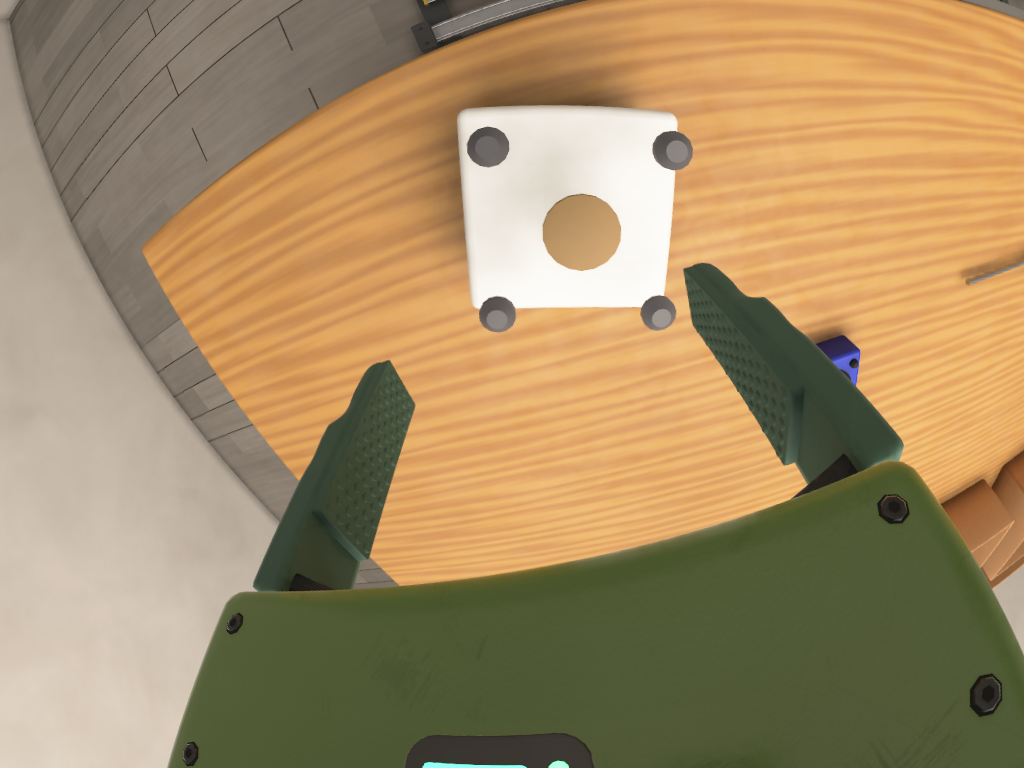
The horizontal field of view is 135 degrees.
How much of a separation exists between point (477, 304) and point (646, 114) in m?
0.15

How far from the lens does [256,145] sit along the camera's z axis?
883 millimetres

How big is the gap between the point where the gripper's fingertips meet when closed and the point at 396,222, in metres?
0.23

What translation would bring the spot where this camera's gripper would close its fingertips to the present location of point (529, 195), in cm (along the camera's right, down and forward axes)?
(0.0, -8.7, 7.4)

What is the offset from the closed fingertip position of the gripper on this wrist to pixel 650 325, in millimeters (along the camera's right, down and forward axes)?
(59, -14, 60)

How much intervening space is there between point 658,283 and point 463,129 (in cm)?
14.2

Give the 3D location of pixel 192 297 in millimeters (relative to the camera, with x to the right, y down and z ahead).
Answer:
(-321, -87, 347)

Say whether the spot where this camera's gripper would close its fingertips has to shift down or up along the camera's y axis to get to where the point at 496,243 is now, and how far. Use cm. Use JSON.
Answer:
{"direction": "up", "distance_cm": 6.4}

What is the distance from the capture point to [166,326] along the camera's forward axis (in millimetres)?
1186

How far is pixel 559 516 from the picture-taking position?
0.50m

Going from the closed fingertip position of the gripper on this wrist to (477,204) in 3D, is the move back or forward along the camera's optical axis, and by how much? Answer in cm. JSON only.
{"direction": "forward", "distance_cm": 7.7}

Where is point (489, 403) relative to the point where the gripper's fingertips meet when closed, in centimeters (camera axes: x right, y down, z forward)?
(-3.1, 3.3, 26.5)

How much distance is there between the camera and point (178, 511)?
4.075 ft

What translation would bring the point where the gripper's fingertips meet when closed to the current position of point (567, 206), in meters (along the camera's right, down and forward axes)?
(0.015, -0.062, 0.031)

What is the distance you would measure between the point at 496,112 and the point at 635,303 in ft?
0.45

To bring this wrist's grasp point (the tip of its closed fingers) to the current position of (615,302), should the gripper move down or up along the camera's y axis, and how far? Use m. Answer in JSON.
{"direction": "up", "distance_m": 0.035}

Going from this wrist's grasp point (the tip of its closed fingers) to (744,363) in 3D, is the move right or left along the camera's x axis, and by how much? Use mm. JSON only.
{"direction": "right", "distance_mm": 47}

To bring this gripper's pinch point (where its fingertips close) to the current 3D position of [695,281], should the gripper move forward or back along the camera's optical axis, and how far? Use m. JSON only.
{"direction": "back", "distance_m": 0.026}

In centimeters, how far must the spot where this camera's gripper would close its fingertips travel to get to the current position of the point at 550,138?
12.7

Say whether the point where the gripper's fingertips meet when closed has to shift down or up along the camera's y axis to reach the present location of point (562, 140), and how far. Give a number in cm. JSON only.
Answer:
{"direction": "up", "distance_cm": 11.3}
